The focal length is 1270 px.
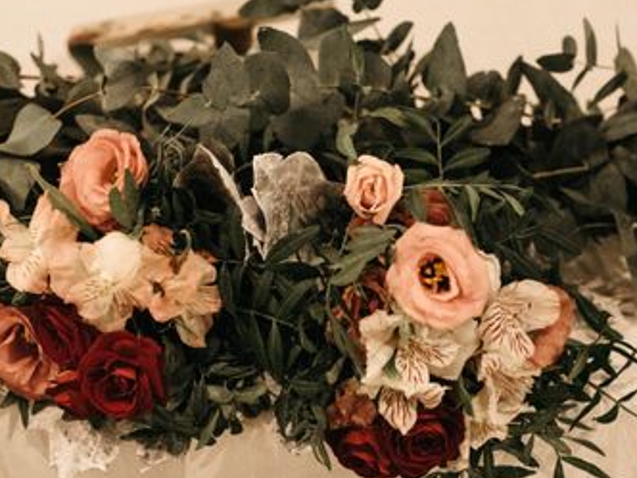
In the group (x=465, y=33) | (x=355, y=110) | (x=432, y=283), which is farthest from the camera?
(x=465, y=33)

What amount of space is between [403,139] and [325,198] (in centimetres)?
9

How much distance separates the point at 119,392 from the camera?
0.76m

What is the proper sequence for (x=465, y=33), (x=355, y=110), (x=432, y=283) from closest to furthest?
(x=432, y=283) → (x=355, y=110) → (x=465, y=33)

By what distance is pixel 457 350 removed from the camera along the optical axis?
730mm

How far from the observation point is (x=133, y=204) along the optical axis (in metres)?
0.75

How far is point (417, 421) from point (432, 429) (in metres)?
0.01

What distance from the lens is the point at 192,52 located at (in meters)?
1.07

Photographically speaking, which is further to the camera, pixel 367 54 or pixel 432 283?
pixel 367 54

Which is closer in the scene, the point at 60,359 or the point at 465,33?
the point at 60,359

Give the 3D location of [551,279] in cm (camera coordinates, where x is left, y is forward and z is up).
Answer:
(-15, 83, -3)

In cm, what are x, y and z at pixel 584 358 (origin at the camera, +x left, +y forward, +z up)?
(-16, 78, -7)

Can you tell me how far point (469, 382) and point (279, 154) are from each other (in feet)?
0.59

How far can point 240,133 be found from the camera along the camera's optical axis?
80cm

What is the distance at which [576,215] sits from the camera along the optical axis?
0.94 metres

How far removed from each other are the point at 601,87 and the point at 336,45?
0.26m

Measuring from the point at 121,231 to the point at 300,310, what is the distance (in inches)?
4.7

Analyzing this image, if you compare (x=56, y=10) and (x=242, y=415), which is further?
(x=56, y=10)

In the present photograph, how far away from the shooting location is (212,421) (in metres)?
0.81

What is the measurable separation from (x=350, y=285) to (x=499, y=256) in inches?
4.1

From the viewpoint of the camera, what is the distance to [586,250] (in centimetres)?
97

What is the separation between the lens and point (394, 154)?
0.82 metres

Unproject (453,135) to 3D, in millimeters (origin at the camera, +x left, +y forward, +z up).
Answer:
(-88, 839, 68)
